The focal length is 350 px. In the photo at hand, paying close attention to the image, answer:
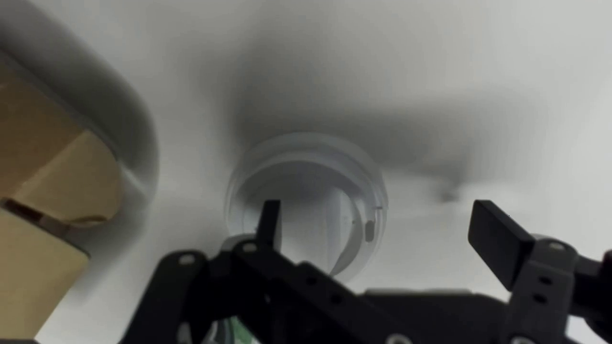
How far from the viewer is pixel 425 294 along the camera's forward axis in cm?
9.6

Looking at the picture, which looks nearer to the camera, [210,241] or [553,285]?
[553,285]

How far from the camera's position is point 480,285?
0.647ft

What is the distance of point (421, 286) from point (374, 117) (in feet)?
0.337

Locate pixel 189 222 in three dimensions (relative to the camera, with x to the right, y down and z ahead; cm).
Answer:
(-6.7, 2.8, 19.6)

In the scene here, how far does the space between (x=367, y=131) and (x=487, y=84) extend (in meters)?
0.057

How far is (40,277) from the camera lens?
159mm

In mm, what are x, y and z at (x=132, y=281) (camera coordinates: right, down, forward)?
(-108, 66, 215)

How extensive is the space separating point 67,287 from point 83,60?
0.108 meters

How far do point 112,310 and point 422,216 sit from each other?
0.201m

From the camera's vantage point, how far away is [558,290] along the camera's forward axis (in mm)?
88

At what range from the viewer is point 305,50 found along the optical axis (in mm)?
157

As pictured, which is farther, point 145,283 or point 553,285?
point 145,283

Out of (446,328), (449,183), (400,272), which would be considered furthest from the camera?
(400,272)

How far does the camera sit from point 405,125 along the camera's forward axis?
167mm

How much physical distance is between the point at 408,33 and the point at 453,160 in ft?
0.209

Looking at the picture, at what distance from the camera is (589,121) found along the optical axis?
6.30 inches

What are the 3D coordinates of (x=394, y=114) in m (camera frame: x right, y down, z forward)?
(0.040, -0.027, 0.165)

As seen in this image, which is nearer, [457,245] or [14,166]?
[14,166]

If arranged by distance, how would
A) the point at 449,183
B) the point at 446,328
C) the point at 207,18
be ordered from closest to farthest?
the point at 446,328 → the point at 207,18 → the point at 449,183

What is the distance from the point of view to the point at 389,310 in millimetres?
89

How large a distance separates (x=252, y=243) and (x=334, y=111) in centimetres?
7.9

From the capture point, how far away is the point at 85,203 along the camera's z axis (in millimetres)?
148
